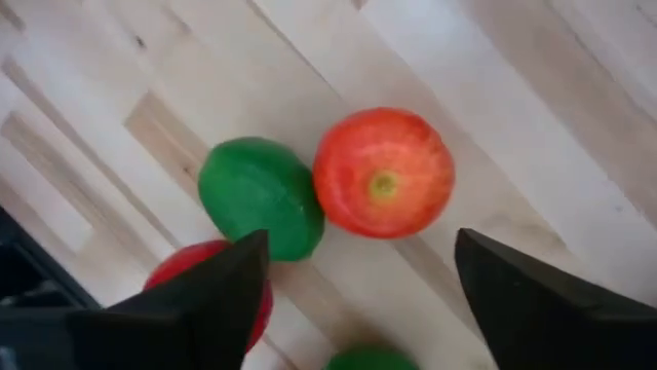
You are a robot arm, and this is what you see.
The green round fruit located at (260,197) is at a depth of 18.0 centimeters.
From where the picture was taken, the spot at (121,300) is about 29.0 centimeters away.
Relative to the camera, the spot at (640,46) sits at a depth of 18.9 centimeters.
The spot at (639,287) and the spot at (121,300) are 39.5 centimeters apart.
